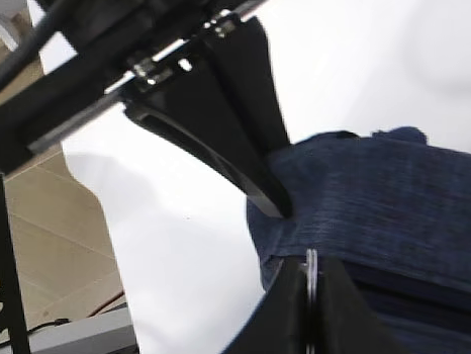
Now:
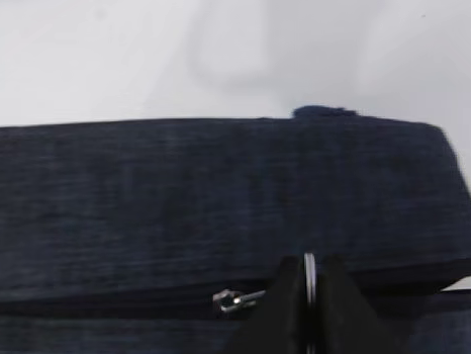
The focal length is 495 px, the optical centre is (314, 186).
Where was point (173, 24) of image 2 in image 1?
[394, 22]
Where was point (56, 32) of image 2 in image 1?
[282, 15]
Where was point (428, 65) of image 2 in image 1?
out of view
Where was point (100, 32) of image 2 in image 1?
[324, 21]
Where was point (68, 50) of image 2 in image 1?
[292, 33]
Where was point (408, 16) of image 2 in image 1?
out of view
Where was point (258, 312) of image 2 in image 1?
on the gripper
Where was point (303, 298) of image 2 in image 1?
on the gripper
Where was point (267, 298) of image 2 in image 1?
on the gripper
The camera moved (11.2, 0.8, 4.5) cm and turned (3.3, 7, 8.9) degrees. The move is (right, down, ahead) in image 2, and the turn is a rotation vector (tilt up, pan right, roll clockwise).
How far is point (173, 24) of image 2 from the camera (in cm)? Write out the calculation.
Match in image 1: (394, 22)
Lens distortion: small
Corrected for the turn = (394, 22) rotated by (-3.3, -7, -8.9) degrees = (309, 49)
Disparity in x = 309 − 173 = 136 px
Pixels from centre = 309 − 314 = -5 px
Depth = (focal length × move right − pixels from centre × move ahead) ÷ disparity = (495 × 11.2 − (-5) × 4.5) ÷ 136 = (5544 − (-22.5)) ÷ 136 = 5566.5 ÷ 136 = 40.9 cm
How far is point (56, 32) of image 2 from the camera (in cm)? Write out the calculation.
Match in image 1: (282, 15)
Lens distortion: small
Corrected for the turn = (282, 15) rotated by (-3.3, -7, -8.9) degrees = (198, 55)
Disparity in x = 198 − 56 = 142 px
Pixels from centre = 198 − 314 = -116 px
Depth = (focal length × move right − pixels from centre × move ahead) ÷ disparity = (495 × 11.2 − (-116) × 4.5) ÷ 142 = (5544 − (-522)) ÷ 142 = 6066 ÷ 142 = 42.7 cm
